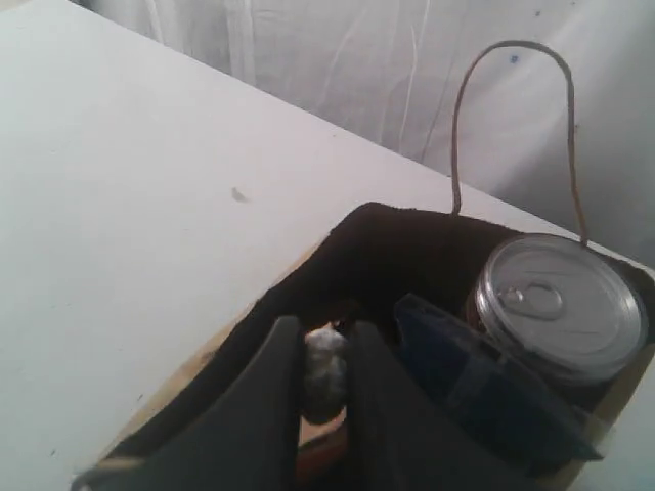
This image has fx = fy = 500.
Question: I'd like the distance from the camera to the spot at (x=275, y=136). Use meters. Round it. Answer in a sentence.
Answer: The spot at (x=275, y=136) is at a depth of 0.76 meters.

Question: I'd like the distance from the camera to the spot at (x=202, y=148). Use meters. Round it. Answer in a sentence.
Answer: The spot at (x=202, y=148) is at a depth of 0.73 meters.

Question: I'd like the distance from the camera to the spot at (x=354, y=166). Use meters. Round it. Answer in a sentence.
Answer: The spot at (x=354, y=166) is at a depth of 0.72 meters.

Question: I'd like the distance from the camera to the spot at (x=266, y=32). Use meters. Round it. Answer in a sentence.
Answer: The spot at (x=266, y=32) is at a depth of 0.88 meters.

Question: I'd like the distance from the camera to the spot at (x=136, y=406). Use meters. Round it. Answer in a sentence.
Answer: The spot at (x=136, y=406) is at a depth of 0.46 meters.

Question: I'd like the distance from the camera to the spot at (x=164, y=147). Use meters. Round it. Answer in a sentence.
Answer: The spot at (x=164, y=147) is at a depth of 0.73 meters.

